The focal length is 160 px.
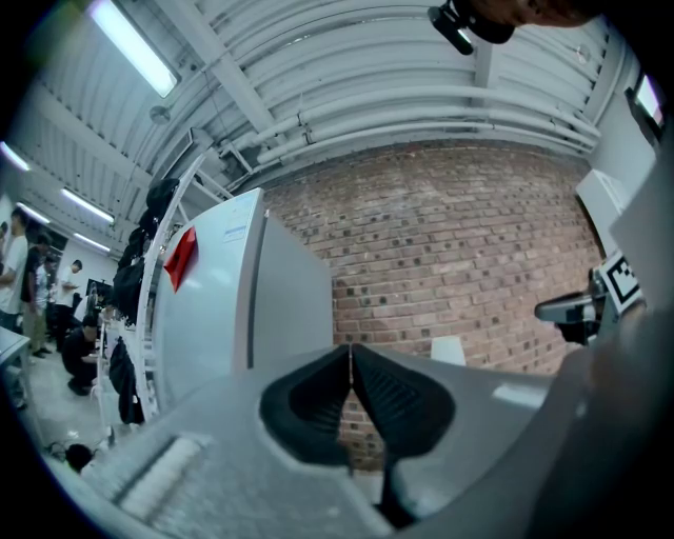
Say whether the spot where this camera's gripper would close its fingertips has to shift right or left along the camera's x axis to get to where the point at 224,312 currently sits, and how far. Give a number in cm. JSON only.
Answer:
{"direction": "left", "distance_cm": 22.1}

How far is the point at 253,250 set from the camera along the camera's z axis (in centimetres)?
30.3

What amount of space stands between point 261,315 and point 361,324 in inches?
21.48

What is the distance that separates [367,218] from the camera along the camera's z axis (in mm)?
930

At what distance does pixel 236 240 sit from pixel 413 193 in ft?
3.217

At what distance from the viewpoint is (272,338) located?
32.9 cm

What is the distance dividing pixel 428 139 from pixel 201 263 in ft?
5.377

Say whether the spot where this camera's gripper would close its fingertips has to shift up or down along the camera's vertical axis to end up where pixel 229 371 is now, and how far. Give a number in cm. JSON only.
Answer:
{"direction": "down", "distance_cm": 12.7}

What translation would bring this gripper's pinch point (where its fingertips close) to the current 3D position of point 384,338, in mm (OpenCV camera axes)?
(193, 291, 589)

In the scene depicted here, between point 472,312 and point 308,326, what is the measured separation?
0.736 m

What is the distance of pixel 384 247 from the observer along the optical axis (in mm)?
839

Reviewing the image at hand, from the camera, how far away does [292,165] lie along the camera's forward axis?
1365 millimetres

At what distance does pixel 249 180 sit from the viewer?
4.861 feet

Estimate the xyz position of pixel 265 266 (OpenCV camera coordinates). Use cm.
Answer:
(-17.7, 0.3, 34.9)

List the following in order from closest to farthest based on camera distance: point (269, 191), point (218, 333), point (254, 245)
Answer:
point (218, 333)
point (254, 245)
point (269, 191)

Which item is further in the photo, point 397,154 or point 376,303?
point 397,154

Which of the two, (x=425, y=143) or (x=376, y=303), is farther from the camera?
(x=425, y=143)

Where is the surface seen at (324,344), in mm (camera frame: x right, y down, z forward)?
(-70, 319, 600)

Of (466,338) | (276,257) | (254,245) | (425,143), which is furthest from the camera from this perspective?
(425,143)

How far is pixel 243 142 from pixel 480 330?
6.623ft

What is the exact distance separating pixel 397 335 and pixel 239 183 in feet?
6.105

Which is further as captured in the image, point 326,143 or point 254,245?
point 326,143

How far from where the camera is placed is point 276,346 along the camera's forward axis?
33.6 centimetres

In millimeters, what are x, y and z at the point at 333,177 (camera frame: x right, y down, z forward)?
(-69, -682, 1134)

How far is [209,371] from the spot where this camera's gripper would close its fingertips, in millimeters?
321

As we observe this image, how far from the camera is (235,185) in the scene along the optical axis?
4.430ft

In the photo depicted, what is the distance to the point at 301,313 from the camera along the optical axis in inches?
18.63
